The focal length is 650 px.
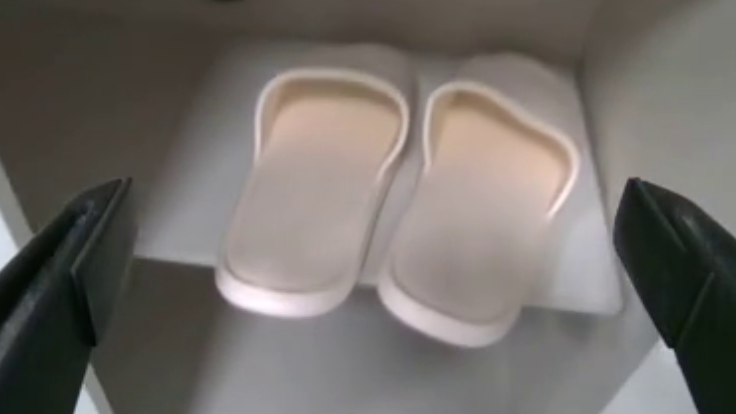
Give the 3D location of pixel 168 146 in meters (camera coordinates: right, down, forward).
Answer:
(-0.113, -0.034, 0.364)

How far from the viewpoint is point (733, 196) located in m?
0.218

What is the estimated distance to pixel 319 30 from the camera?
0.423 meters

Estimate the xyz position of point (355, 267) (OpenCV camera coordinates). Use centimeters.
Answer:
(-0.6, 2.7, 28.9)

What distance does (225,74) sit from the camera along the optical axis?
1.318 feet

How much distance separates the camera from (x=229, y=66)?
1.332 ft

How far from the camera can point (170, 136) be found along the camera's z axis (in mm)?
370

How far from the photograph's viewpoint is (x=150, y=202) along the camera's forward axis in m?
0.336

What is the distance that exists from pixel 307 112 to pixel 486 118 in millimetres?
94

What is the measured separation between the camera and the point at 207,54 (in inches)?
16.22

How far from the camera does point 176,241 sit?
1.052 ft
